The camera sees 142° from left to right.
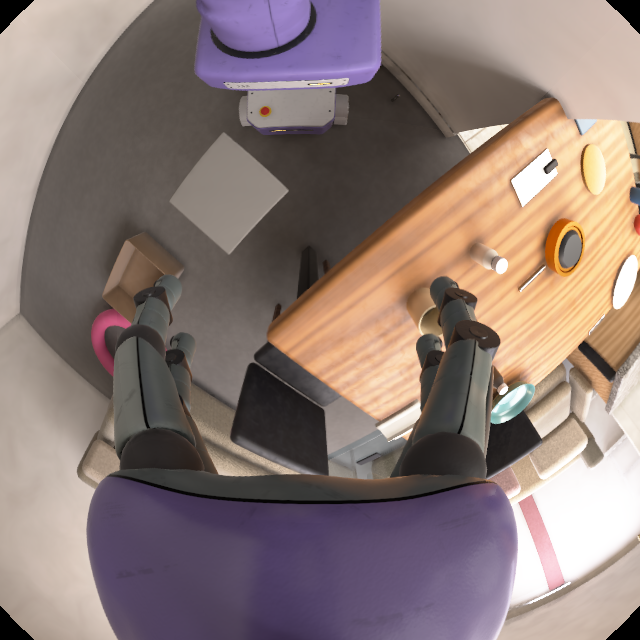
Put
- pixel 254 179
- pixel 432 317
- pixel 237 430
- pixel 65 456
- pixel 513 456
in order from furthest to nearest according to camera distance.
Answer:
pixel 65 456, pixel 513 456, pixel 237 430, pixel 432 317, pixel 254 179

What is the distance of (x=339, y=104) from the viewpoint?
802 mm

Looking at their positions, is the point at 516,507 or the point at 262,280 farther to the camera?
the point at 516,507

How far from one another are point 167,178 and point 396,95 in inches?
46.23

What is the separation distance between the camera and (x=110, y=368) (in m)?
1.486

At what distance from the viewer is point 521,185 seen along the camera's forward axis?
417mm

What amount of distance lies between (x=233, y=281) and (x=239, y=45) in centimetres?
121.5

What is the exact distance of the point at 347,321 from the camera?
0.598 m

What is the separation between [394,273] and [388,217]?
2.619 ft

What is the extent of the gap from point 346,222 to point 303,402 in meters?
0.871

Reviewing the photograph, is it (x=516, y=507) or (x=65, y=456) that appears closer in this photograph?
(x=65, y=456)

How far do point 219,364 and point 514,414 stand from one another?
1701 mm

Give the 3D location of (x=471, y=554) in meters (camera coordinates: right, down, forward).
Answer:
(0.021, 0.032, 0.020)

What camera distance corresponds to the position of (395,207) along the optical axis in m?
1.171

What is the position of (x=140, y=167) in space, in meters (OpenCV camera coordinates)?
(-0.952, -0.808, 0.968)

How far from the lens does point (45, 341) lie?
1501 mm

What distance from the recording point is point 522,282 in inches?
21.87

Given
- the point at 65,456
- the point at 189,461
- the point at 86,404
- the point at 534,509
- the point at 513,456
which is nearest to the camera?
the point at 189,461

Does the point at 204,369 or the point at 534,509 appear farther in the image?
the point at 534,509

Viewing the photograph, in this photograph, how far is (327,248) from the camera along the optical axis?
4.186ft

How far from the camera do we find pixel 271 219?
46.73 inches

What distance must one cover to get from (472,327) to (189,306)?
157.2cm

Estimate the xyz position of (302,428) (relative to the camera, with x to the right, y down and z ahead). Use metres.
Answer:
(-0.069, 0.426, 0.952)
